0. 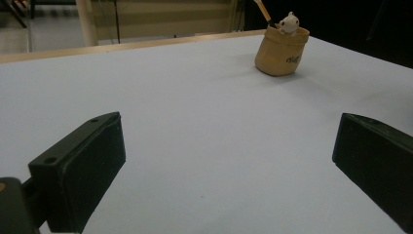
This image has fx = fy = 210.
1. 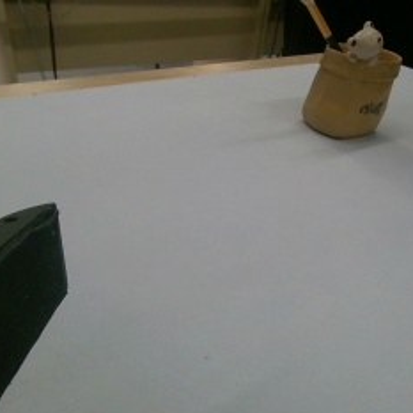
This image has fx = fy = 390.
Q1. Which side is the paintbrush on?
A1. right

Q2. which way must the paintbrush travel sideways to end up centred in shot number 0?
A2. left

